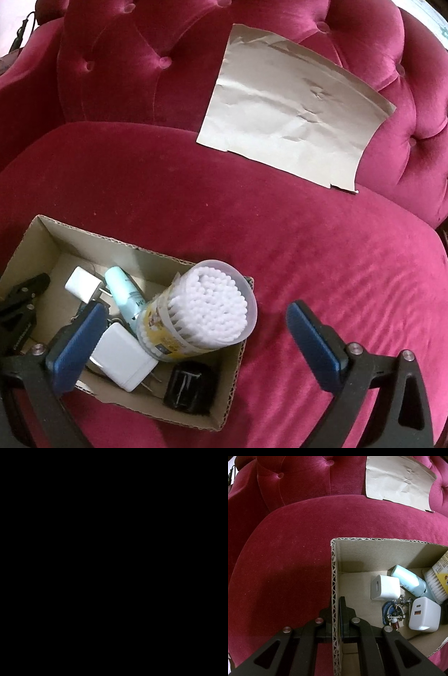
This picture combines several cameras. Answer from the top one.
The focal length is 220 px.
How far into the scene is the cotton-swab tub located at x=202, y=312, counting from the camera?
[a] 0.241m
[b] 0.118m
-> b
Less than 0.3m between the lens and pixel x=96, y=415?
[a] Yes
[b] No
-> a
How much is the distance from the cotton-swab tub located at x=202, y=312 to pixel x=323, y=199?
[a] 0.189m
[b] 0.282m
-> b
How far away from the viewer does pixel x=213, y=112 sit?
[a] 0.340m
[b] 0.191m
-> a
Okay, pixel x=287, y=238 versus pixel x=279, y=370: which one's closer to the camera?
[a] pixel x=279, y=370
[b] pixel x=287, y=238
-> a
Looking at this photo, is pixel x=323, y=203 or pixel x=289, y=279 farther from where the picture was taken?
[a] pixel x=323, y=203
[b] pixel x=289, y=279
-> a
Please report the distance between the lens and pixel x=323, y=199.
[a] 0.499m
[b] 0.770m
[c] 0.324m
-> c
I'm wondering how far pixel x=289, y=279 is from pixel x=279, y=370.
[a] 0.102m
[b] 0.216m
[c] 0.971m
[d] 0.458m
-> a
